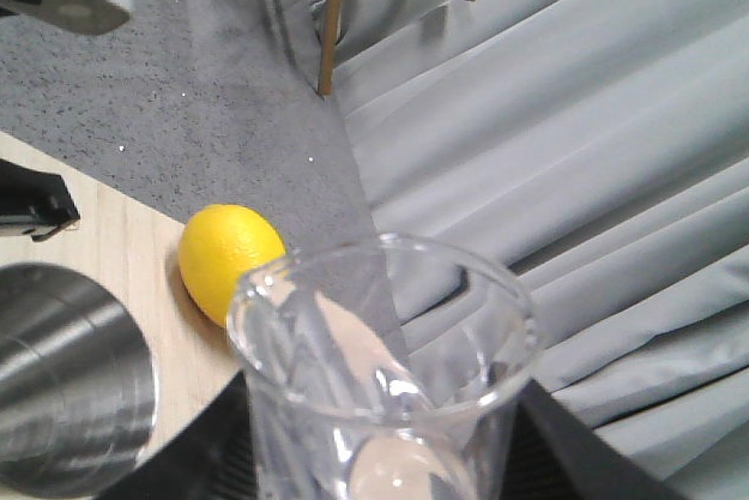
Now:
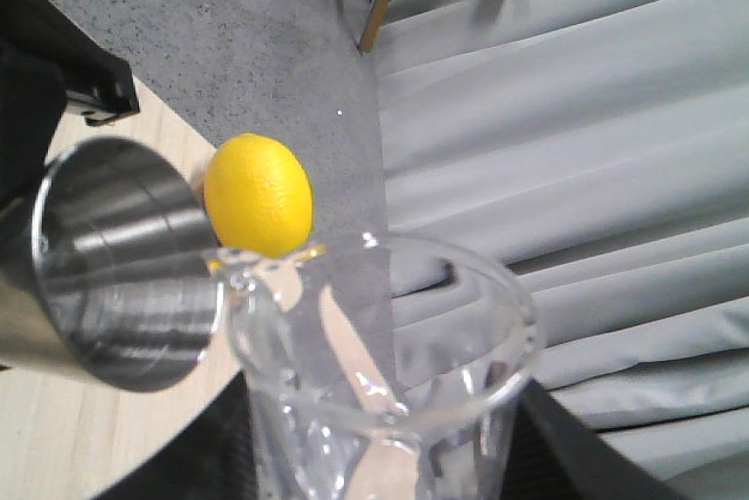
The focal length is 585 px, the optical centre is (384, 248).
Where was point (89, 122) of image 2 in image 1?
[35, 239]
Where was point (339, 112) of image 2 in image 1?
[310, 158]
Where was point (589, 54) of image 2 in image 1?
[538, 47]
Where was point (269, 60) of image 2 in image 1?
[228, 127]
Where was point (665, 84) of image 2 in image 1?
[619, 57]
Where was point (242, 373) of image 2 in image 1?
on the gripper
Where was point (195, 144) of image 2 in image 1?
[165, 226]
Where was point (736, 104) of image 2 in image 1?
[692, 60]
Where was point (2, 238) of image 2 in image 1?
moved
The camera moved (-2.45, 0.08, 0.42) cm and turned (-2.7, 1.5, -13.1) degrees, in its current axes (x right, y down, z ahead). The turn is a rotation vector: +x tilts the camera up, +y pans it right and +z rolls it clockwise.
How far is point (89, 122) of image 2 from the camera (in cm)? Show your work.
Same point in image 1: (35, 239)
Lens distortion: small
Without the rotation = (35, 239) rotated by (2.7, -1.5, 13.1) degrees = (27, 129)
Disparity in x = 27 − 89 = -62 px
Pixels from centre = 27 − 384 = -357 px
Depth = (focal length × move right − pixels from centre × move ahead) ÷ disparity = (585 × (-2.45) − (-357) × 0.42) ÷ (-62) = (-1433.25 − (-149.94)) ÷ (-62) = -1283.31 ÷ (-62) = 20.7 cm
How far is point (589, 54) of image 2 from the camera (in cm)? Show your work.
Same point in image 1: (538, 47)
Lens distortion: small
Without the rotation = (538, 47) rotated by (2.7, -1.5, 13.1) degrees = (569, 57)
Disparity in x = 569 − 589 = -20 px
Pixels from centre = 569 − 384 = 185 px
Depth = (focal length × move right − pixels from centre × move ahead) ÷ disparity = (585 × (-2.45) − 185 × 0.42) ÷ (-20) = (-1433.25 − 77.7) ÷ (-20) = -1510.95 ÷ (-20) = 75.5 cm
